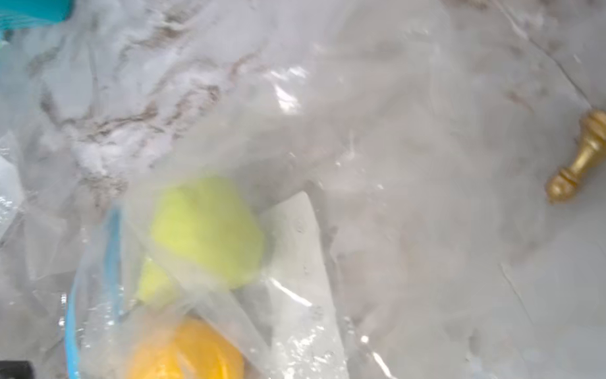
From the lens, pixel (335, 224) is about 27.4 centimeters away.
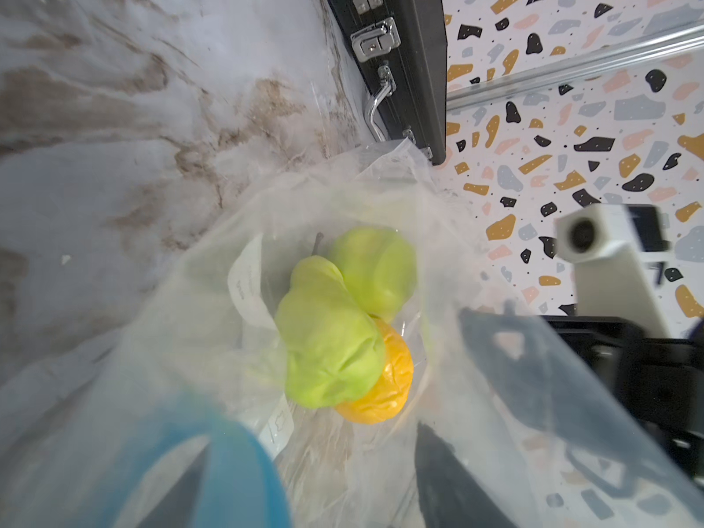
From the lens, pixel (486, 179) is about 66.5 centimeters away.
